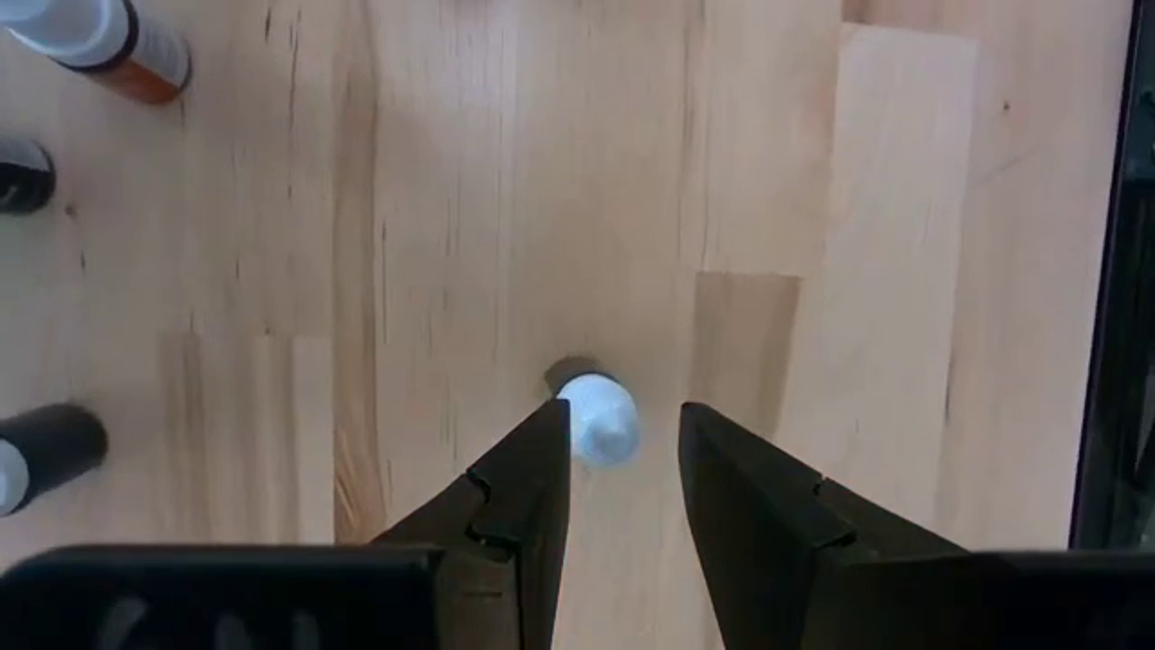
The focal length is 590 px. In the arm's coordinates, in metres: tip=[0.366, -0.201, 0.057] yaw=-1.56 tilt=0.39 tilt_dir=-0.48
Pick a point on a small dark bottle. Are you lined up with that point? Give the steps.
Small dark bottle: at (55, 439)
Where the gripper would land: (632, 429)
Gap right in the image ~ -0.119 m
Gap up in the image ~ -0.004 m
Image right, in the arm's axes = (cos(yaw), sin(yaw)) = (cos(-1.56), sin(-1.56)) = (0.011, -1.000)
Image up, in the arm's axes = (-sin(yaw), cos(yaw)) = (1.000, 0.011)
Move = gap right * image right + gap up * image up = -0.119 * (0.011, -1.000) + (-0.004) * (1.000, 0.011) = (-0.005, 0.119) m
Target = tip + move = (0.366, -0.201) + (-0.005, 0.119) = (0.361, -0.082) m
Length of the move = sqrt((-0.005)**2 + 0.119**2) = 0.119 m
Lined up (within 0.02 m)? 0.119 >= 0.02, so no
